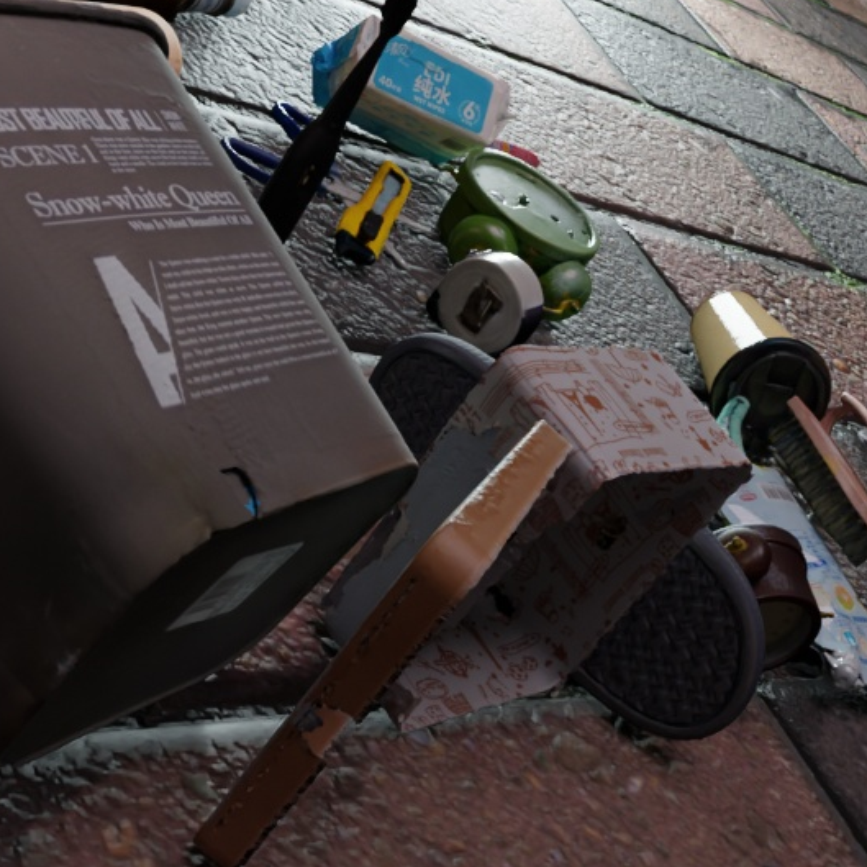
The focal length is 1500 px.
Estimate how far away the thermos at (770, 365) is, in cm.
114.3
